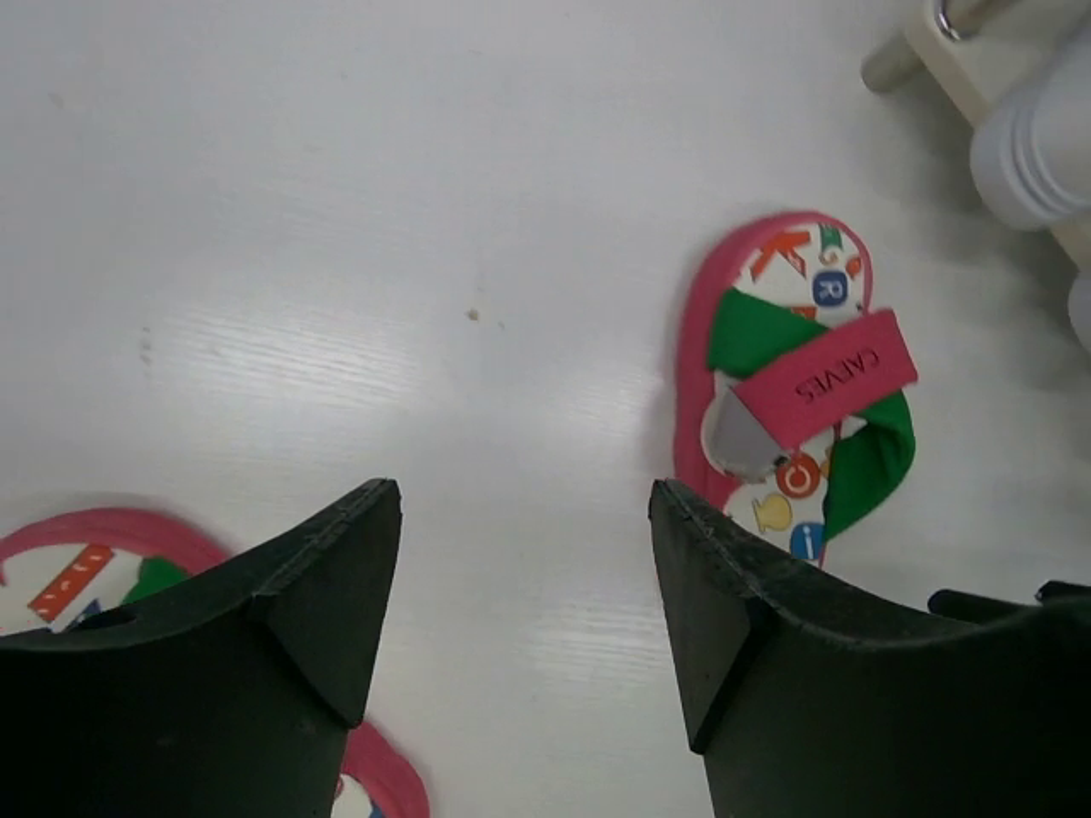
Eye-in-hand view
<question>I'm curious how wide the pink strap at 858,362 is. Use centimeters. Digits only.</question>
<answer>4</answer>
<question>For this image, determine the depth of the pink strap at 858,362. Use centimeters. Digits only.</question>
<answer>32</answer>
